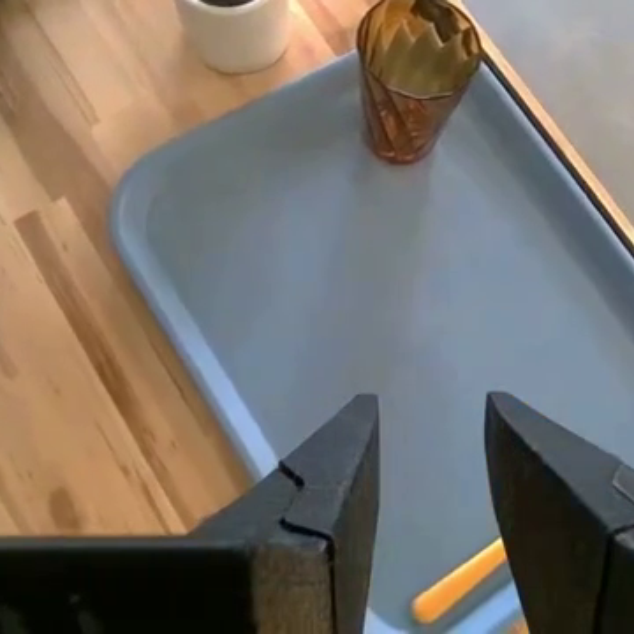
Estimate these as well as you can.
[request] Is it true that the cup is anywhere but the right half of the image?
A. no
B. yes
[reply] A
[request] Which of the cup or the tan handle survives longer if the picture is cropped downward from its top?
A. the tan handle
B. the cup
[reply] A
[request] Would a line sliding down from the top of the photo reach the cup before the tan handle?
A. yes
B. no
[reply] A
